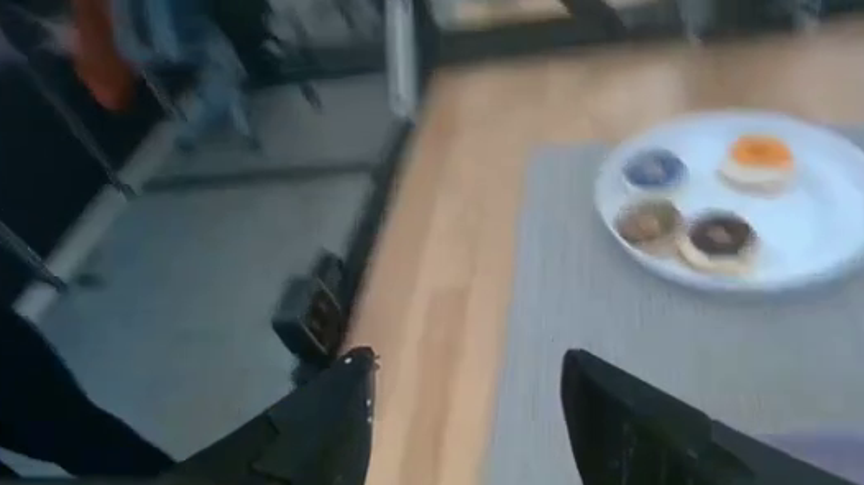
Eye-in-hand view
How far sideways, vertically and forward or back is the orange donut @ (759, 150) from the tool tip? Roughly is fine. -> Right 26 cm, then up 2 cm, then forward 35 cm.
